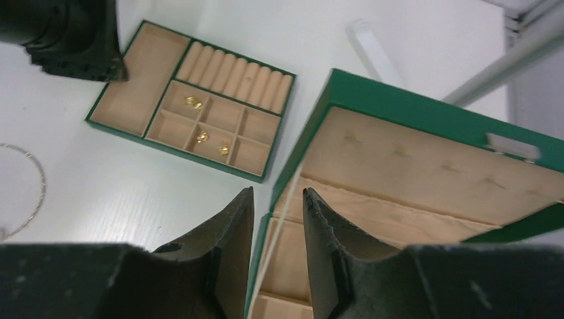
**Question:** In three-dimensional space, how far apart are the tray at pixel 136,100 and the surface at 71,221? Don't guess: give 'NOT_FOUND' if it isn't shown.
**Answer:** Straight-line distance, the tray at pixel 136,100 to the surface at 71,221: 16.0 cm.

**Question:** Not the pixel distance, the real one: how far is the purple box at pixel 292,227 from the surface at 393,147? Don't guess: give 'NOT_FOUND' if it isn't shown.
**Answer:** NOT_FOUND

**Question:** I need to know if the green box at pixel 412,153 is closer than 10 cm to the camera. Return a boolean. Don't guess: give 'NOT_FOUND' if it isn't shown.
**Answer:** false

